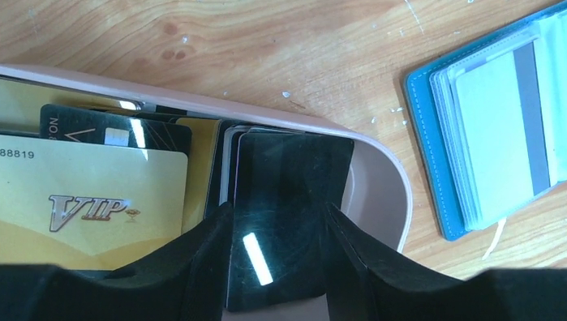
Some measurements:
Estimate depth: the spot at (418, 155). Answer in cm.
It's roughly 19.1 centimeters from the lens.
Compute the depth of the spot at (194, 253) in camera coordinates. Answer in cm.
The spot at (194, 253) sits about 8.8 centimeters away.
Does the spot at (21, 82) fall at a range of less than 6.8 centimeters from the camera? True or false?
false
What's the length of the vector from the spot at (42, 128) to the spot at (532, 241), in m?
They're about 0.276 meters apart.
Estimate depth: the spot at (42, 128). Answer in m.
The camera is 0.126 meters from the spot at (42, 128).
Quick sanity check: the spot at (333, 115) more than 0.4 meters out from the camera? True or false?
false
